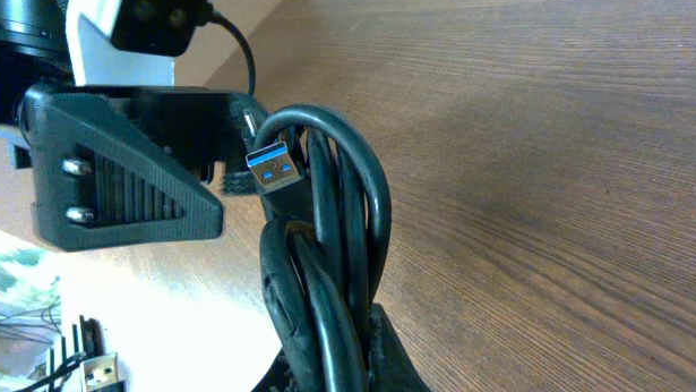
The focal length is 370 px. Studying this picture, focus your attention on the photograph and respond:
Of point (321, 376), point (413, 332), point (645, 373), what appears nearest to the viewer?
point (321, 376)

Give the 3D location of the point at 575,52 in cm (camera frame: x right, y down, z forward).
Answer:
(19.4, -12.2, 31.2)

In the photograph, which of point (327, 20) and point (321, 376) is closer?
point (321, 376)

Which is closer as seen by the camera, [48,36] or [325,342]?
[325,342]

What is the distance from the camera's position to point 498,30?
1.257 feet

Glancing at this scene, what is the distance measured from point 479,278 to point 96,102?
23.5cm

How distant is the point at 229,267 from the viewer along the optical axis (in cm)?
40.2

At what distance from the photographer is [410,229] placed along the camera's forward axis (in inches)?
11.90

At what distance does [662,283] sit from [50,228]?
29.2 cm

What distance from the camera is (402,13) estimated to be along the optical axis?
0.514m

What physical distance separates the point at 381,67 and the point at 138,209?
0.384 meters

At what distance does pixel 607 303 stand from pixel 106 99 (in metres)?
0.268

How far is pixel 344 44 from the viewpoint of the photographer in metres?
0.555

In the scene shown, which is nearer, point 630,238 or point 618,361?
point 618,361

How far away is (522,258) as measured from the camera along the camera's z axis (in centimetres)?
24.1

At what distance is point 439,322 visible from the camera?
24.7cm

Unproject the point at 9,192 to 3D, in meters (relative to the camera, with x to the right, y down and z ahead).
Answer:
(-0.637, -0.007, 0.679)

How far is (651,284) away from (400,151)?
0.218m

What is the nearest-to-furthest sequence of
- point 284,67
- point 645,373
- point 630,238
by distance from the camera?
point 645,373 < point 630,238 < point 284,67

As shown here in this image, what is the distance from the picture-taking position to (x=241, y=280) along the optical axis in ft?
1.248

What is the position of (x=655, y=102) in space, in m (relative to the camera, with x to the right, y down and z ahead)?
(0.211, -0.064, 0.251)

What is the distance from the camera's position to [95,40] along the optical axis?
0.164 m

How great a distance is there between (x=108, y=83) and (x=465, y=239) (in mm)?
239
